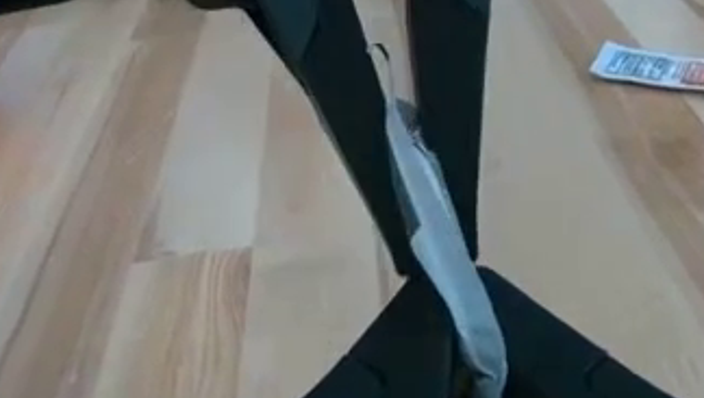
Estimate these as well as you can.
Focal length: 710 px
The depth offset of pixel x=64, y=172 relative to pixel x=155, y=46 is -9.5 centimeters.
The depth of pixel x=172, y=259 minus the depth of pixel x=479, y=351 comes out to 17.8 centimeters.
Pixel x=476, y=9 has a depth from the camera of 12.5 centimeters.
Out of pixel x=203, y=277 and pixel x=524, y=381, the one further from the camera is pixel x=203, y=277.
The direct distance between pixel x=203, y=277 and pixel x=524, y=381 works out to 19.8 centimeters.
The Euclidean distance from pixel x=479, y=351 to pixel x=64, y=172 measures 28.0 centimeters.
